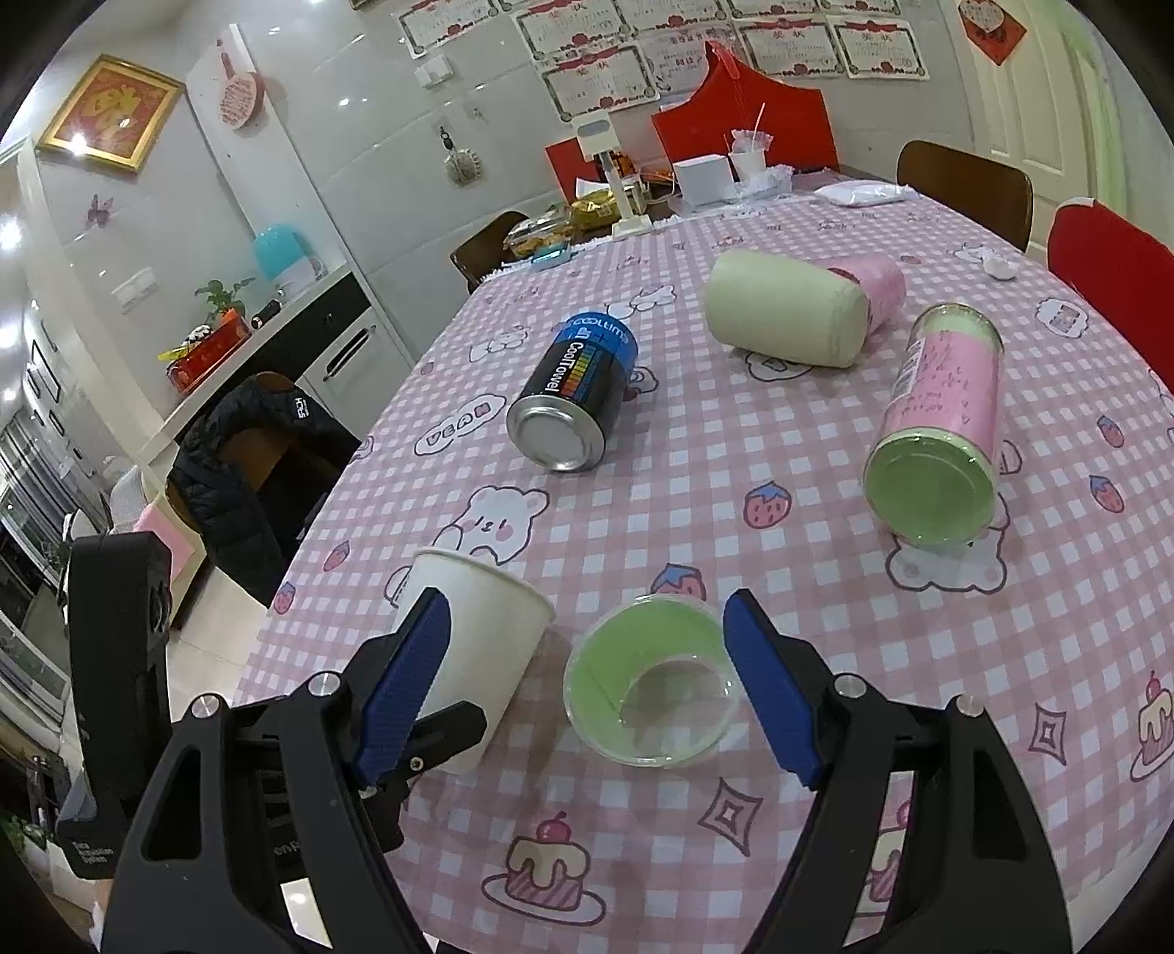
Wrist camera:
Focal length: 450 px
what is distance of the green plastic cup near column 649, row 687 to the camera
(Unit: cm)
18.2 centimeters.
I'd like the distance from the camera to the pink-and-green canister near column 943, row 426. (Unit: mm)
137 millimeters.
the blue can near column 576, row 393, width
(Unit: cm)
6.0 centimeters.
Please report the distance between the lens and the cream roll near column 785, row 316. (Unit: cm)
26.3 centimeters.
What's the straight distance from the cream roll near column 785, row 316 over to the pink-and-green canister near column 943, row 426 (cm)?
15.2 centimeters.
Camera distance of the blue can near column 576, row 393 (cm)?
26.3 centimeters.
